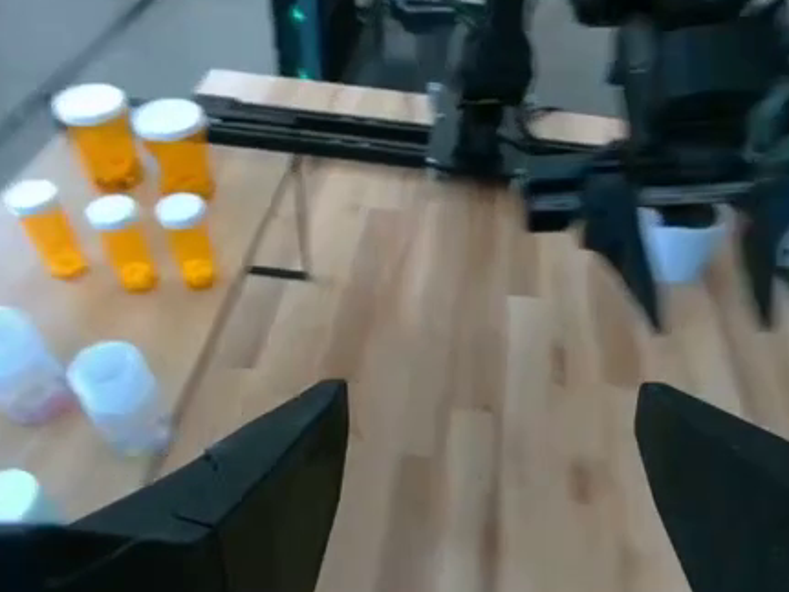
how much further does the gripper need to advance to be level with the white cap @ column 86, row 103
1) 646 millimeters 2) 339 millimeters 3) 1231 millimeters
2
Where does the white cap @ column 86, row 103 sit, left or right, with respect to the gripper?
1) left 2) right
1
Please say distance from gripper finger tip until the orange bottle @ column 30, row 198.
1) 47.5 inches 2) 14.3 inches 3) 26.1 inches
2
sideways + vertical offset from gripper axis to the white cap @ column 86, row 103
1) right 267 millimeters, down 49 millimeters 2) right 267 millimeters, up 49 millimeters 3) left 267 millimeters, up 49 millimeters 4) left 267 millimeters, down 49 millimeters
3
